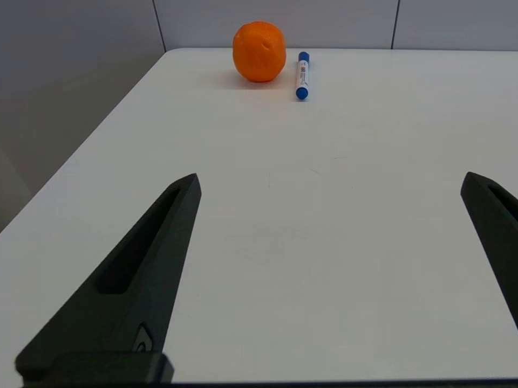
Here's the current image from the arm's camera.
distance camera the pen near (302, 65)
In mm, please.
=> ~508 millimetres
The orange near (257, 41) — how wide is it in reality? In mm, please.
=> ~70 millimetres
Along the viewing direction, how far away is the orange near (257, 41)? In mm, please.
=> ~449 millimetres
